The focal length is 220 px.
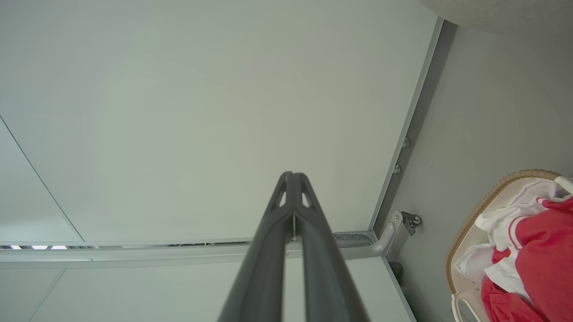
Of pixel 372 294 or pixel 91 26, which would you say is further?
pixel 372 294

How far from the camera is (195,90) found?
57.3 cm

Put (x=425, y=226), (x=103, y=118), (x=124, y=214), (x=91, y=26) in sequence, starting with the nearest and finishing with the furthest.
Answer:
(x=91, y=26), (x=103, y=118), (x=425, y=226), (x=124, y=214)

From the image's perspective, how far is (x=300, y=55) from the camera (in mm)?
551

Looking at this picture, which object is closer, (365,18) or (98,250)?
(365,18)

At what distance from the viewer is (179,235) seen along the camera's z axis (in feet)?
2.802

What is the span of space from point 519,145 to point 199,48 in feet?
2.369

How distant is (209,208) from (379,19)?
0.765m

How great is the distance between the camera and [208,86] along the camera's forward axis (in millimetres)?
573

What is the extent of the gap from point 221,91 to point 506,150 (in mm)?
666

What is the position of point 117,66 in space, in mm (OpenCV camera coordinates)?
(-418, -232, 524)

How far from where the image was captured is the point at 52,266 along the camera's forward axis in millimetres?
682

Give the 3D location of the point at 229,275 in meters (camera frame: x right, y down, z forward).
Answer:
(-0.189, 0.382, 0.718)

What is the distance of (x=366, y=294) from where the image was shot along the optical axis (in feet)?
2.250

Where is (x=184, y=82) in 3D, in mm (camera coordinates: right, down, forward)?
(-265, -203, 560)

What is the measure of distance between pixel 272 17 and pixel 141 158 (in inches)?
21.50

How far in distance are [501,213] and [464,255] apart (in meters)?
0.120

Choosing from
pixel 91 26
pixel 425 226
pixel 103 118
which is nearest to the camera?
pixel 91 26

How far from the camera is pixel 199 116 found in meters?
0.610

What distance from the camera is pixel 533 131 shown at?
1.272ft

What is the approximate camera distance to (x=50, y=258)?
70.0cm

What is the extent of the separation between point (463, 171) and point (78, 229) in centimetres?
127.2
